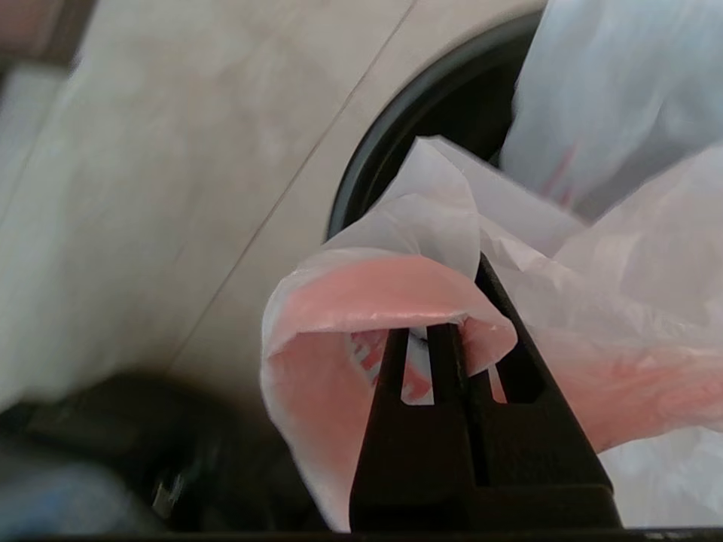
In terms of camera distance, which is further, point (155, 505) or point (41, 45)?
point (41, 45)

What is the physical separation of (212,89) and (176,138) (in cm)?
7.4

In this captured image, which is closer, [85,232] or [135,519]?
[135,519]

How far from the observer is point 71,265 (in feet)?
2.20

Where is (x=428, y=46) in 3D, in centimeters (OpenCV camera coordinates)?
(6.3, -21.0, 44.9)

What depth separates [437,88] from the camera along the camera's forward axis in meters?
0.22

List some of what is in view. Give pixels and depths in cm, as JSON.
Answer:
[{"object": "small round black plastic bin", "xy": [405, 129], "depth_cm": 23.0}]

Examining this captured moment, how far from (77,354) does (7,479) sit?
36.1 cm

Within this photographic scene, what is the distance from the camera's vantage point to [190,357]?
0.64 meters

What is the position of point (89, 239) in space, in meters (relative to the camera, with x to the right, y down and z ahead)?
(-0.346, -0.040, 0.652)

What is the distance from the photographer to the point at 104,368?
2.266 feet

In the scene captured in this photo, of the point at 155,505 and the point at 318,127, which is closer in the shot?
the point at 155,505

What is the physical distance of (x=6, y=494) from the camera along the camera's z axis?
0.36 m

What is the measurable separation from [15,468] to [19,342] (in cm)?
43.1

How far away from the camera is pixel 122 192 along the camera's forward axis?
0.62m

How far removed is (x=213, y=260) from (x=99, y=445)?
24.8 cm

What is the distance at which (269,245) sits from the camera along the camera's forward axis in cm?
55.9

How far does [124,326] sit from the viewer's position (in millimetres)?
663
